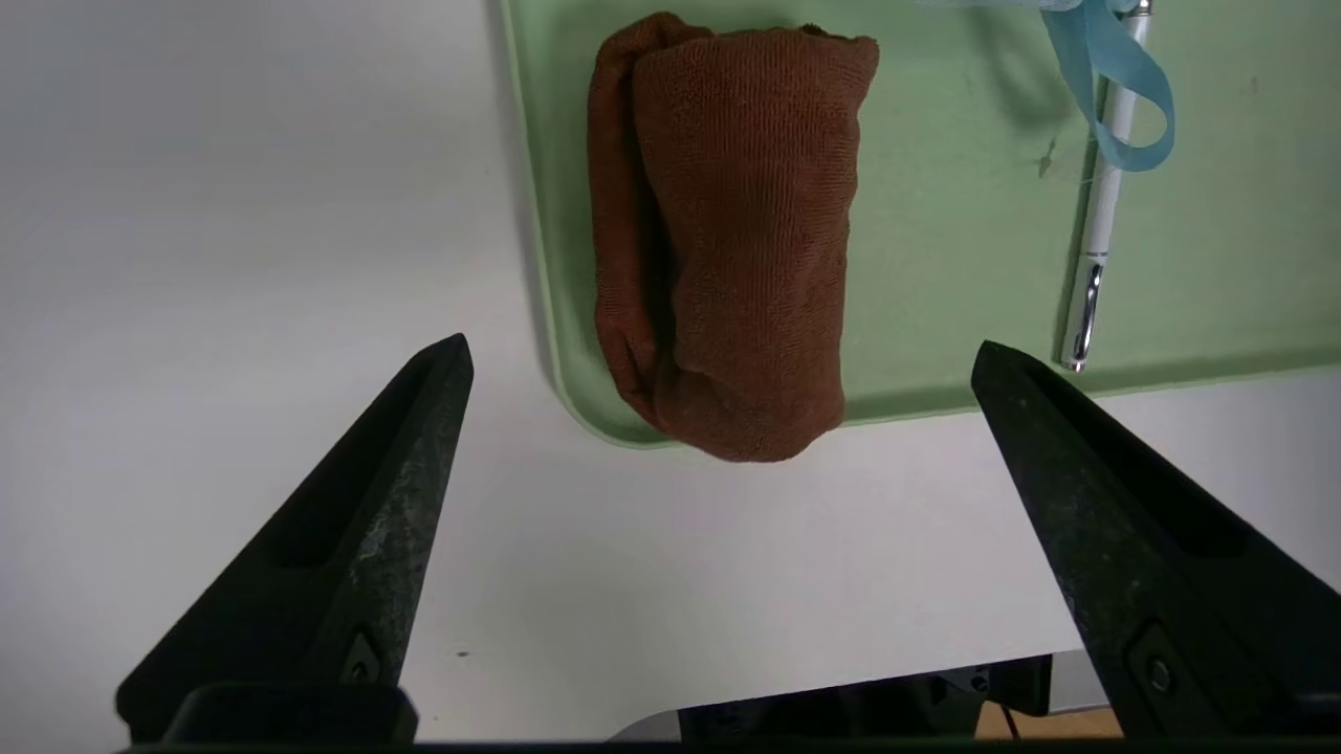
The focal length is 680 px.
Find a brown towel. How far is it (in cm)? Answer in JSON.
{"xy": [724, 134], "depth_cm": 17.5}
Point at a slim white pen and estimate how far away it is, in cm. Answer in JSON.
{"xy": [1119, 108], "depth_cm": 24.5}
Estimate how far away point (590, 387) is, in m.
0.263
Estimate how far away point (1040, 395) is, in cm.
10.4
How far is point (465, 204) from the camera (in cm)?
23.9
